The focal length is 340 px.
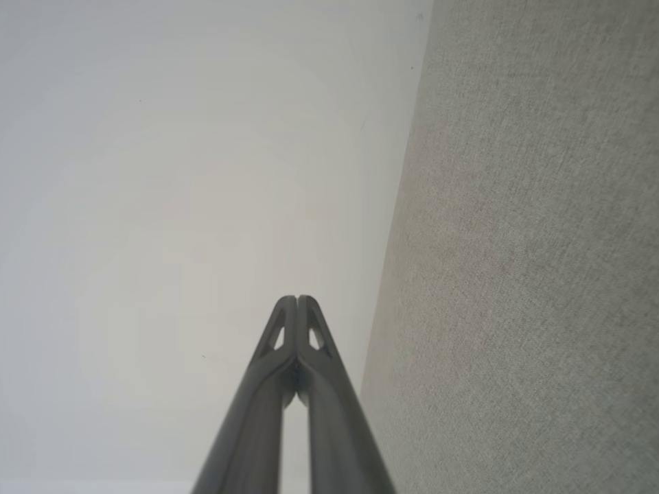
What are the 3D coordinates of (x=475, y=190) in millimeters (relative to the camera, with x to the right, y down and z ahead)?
(91, -36, 223)

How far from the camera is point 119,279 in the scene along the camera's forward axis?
1.712 ft

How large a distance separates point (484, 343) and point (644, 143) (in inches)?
5.09

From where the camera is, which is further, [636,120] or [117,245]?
[117,245]

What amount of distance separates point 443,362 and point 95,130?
50.8 cm

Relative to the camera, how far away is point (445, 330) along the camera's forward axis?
26.0cm

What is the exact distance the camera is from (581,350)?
0.496 feet

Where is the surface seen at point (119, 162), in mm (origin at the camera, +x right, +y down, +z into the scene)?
(-303, -121, 457)

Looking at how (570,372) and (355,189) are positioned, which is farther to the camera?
(355,189)

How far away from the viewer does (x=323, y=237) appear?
557 mm

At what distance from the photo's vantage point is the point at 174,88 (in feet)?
1.44

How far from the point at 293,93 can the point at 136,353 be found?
20.34 inches

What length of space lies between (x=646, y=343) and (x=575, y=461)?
0.07 meters

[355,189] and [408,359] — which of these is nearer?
[408,359]

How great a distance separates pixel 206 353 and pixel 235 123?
40.9 cm

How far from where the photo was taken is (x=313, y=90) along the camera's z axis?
472 millimetres

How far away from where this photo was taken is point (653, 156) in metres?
0.12

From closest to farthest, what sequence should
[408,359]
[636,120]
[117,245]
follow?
[636,120] < [408,359] < [117,245]

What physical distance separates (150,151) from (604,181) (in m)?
0.50

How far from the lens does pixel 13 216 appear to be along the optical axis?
0.45 m

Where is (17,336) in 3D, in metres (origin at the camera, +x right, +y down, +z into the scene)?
(-0.541, 0.157, 0.525)

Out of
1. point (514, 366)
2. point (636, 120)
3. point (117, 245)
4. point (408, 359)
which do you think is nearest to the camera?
point (636, 120)

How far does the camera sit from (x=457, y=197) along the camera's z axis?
0.804 feet
